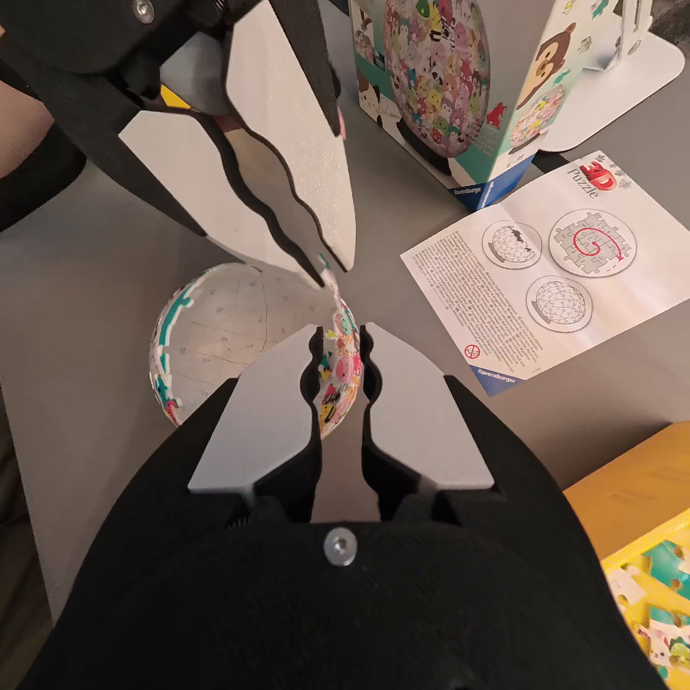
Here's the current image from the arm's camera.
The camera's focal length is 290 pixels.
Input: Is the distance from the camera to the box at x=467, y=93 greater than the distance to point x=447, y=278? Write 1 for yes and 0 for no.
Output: 0
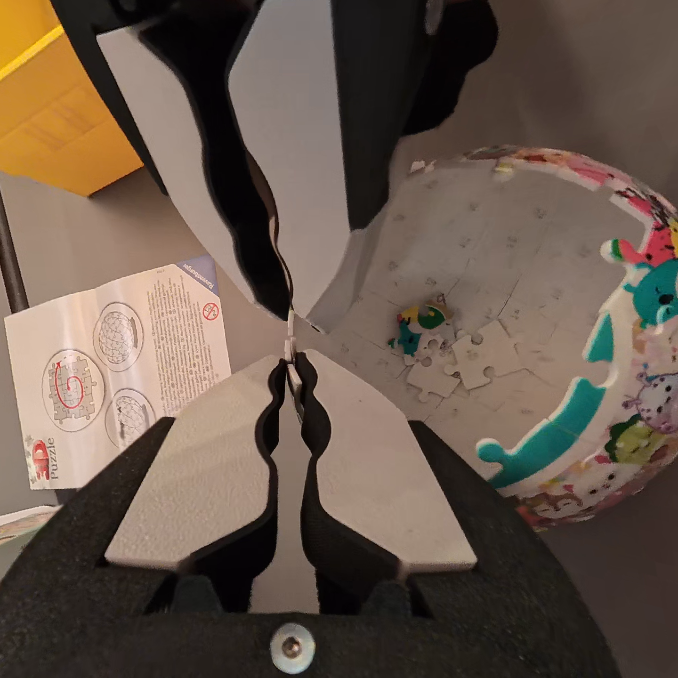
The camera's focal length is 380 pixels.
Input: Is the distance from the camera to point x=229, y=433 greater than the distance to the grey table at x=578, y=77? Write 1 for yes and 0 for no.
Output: 0
